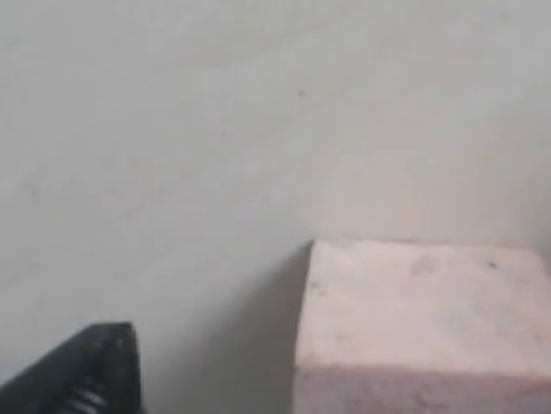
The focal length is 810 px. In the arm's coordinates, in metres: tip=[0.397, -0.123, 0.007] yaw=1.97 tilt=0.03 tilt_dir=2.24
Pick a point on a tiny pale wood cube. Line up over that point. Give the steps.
Tiny pale wood cube: at (434, 408)
Going straight down, the gripper lands at: (400, 387)
Gap right in the picture: about 0.003 m
Gap up in the picture: about 0.010 m (as if seen from straight overhead; perspective puts the point's pixel below the landing spot)
Picture right, in the arm's axes = (cos(yaw), sin(yaw)) = (cos(1.97), sin(1.97)) = (-0.389, 0.921)
Picture up, in the arm's axes = (-sin(yaw), cos(yaw)) = (-0.921, -0.389)
Move = gap right * picture right + gap up * picture up = 0.003 * (-0.389, 0.921) + 0.010 * (-0.921, -0.389) = (-0.010, -0.001) m
Goal = tip + move = (0.397, -0.123) + (-0.010, -0.001) = (0.387, -0.124) m
Length of the move = sqrt((-0.010)^2 + (-0.001)^2) = 0.010 m
Already lined up (within 0.02 m)? 0.010 < 0.02, so yes
